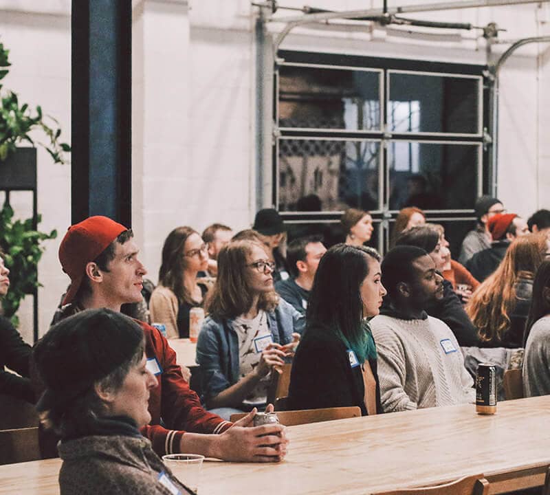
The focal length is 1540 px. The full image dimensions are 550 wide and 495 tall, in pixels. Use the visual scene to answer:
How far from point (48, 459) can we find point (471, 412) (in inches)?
76.8

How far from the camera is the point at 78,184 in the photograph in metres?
6.52

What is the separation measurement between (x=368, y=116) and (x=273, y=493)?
11.7 metres

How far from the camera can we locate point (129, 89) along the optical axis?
651 centimetres

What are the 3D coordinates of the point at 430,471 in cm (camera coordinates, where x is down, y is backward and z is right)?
(66, -451, 46)

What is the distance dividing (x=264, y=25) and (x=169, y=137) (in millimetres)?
1909

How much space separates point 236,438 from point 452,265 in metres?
7.94

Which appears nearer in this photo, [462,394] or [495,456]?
[495,456]

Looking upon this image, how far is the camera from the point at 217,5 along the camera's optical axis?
46.3 ft

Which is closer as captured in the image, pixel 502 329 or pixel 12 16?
pixel 502 329

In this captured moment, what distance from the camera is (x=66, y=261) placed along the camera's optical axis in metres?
5.24

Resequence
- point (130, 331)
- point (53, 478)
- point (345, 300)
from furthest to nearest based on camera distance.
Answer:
1. point (345, 300)
2. point (53, 478)
3. point (130, 331)

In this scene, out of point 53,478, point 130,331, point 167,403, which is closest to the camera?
point 130,331

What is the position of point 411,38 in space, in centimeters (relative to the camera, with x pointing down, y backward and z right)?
(-216, -1593, 141)

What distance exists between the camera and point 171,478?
354cm

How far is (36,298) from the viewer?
11.3 meters

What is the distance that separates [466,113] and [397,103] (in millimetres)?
1177

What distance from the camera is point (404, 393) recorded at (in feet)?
21.5

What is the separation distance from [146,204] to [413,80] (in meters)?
4.19

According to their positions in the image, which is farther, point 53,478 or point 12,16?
point 12,16

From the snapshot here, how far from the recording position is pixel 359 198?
614 inches

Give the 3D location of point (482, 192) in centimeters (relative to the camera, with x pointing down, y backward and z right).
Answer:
(-60, -1684, 228)

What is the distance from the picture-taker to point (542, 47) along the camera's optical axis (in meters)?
17.3
